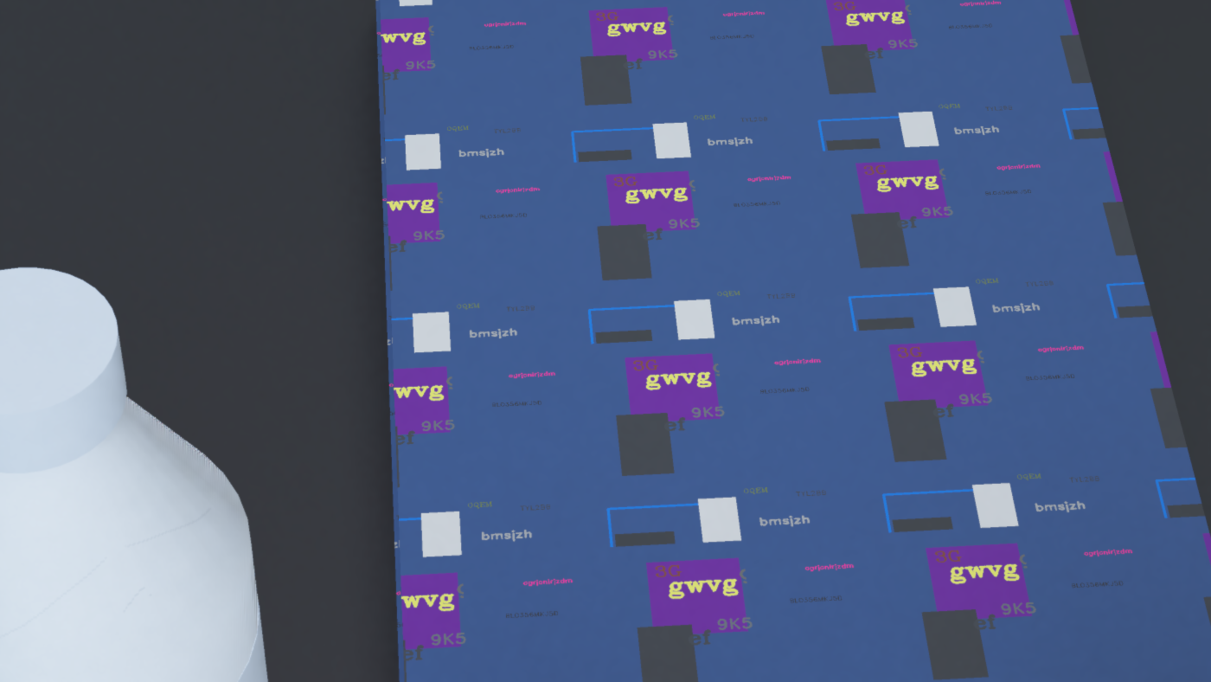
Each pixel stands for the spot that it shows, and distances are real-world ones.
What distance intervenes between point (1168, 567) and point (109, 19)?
29.9 centimetres

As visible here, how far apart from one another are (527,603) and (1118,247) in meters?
0.16

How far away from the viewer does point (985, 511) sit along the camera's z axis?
645mm

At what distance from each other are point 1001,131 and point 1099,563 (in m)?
0.12

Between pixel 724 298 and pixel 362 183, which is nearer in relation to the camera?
pixel 724 298

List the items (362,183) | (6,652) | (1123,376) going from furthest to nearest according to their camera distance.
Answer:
(362,183)
(1123,376)
(6,652)

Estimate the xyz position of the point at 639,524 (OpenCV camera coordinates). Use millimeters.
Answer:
(7, 36, 642)

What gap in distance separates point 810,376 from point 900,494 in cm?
3.6

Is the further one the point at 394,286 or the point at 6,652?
the point at 394,286

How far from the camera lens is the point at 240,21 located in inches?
30.72

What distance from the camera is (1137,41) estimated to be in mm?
777

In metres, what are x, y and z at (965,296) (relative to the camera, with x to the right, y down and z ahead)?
(0.077, -0.009, 0.686)

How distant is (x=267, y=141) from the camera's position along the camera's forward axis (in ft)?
2.46

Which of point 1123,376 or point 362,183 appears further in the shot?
point 362,183

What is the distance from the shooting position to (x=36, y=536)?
484 mm

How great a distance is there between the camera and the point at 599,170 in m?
0.71

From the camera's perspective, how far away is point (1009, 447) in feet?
2.15

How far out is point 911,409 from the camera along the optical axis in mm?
664

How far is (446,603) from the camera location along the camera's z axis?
2.060ft

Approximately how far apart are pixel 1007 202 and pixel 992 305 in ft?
0.10

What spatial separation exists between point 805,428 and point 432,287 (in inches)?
3.45

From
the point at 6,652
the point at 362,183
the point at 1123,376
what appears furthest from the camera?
the point at 362,183

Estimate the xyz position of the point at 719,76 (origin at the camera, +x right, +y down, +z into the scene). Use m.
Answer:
(0.026, -0.060, 0.734)
